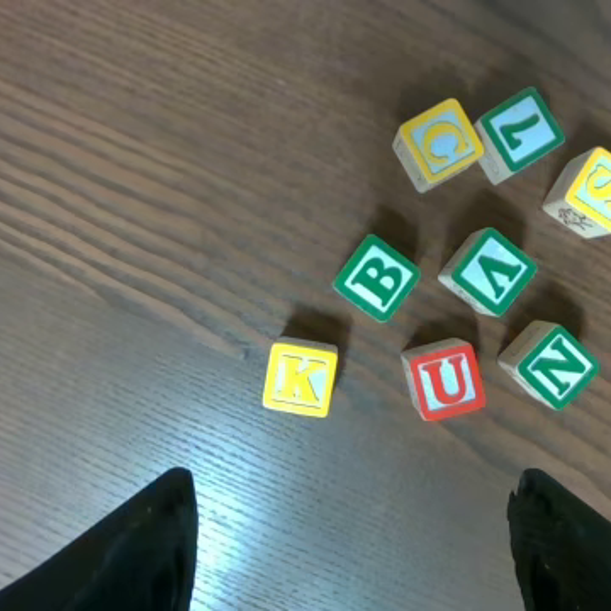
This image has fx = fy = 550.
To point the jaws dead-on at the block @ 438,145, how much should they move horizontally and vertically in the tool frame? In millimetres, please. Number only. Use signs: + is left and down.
(-40, -28)

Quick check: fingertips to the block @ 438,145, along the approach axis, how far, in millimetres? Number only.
183

